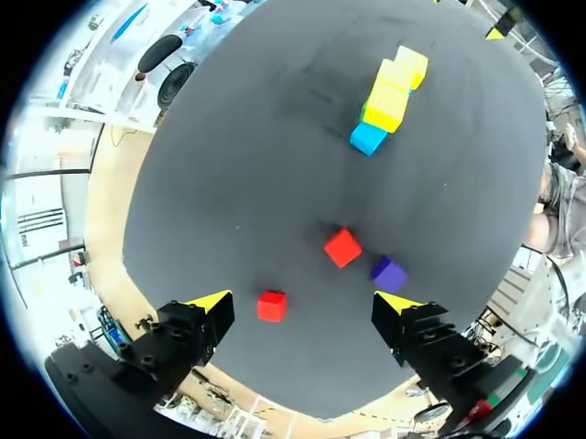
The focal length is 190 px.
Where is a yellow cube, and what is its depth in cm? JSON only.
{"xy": [385, 107], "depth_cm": 11.9}
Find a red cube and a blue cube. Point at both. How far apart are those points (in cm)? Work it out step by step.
Red cube: at (342, 247), depth: about 20.0 cm
Blue cube: at (367, 136), depth: about 17.9 cm
Offset in the image plane: about 11.9 cm
Depth offset = 20.0 - 17.9 = 2.1 cm
Total distance = sqrt(offset in the image plane^2 + depth offset^2) = sqrt(11.9^2 + 2.1^2) = 12.1 cm
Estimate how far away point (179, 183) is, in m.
0.263
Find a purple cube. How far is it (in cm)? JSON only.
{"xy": [387, 274], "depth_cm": 19.4}
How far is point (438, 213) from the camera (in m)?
0.200
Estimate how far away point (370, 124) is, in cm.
17.7
